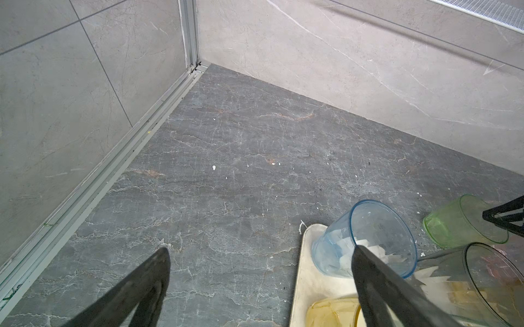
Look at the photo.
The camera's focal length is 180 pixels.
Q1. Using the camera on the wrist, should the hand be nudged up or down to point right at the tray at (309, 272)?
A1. down

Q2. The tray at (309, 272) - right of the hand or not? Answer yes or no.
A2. yes

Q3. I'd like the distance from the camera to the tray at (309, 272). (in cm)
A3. around 30.7 cm

